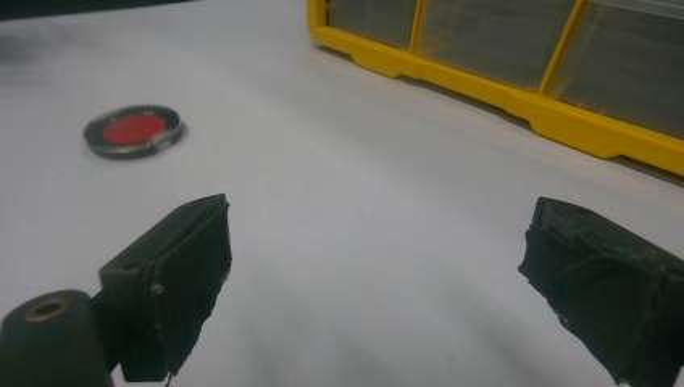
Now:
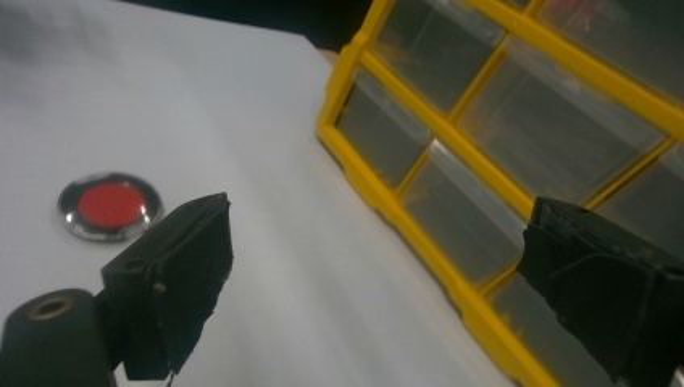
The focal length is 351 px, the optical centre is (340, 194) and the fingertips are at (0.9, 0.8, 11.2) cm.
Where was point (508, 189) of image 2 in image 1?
out of view
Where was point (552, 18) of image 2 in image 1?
out of view
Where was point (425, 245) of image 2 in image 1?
[462, 79]
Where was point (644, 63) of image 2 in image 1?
out of view
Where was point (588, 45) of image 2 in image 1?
out of view
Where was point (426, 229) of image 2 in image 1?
[457, 64]
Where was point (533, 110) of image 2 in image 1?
out of view
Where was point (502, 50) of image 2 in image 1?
out of view
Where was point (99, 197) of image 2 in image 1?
[120, 125]
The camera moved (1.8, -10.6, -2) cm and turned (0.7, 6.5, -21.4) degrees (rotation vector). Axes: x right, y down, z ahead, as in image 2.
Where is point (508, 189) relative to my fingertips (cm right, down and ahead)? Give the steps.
Match in image 1: out of view, so can't triangulate
Estimated depth: about 27.0 cm
Right of the camera = (x - centre x) * depth / focal length = (508 - 340) * 27.0 / 351 = 12.9 cm
Down from the camera = (y - centre y) * depth / focal length = (189 - 194) * 27.0 / 351 = -0.4 cm
From the fingertips = (right, down, depth) - fingertips = (12.9, -0.4, 27.0) - (0.9, 0.8, 11.2) = (12.0, -1.2, 15.8) cm
Would closing now pinch that exact spot? no
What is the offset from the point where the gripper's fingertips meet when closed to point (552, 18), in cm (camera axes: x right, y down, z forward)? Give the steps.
Match in image 1: out of view, so can't triangulate
Estimated depth: about 23.8 cm
Right of the camera = (x - centre x) * depth / focal length = (552 - 340) * 23.8 / 351 = 14.4 cm
Down from the camera = (y - centre y) * depth / focal length = (18 - 194) * 23.8 / 351 = -11.9 cm
From the fingertips = (right, down, depth) - fingertips = (14.4, -11.9, 23.8) - (0.9, 0.8, 11.2) = (13.5, -12.7, 12.6) cm
Would closing now pinch that exact spot? no
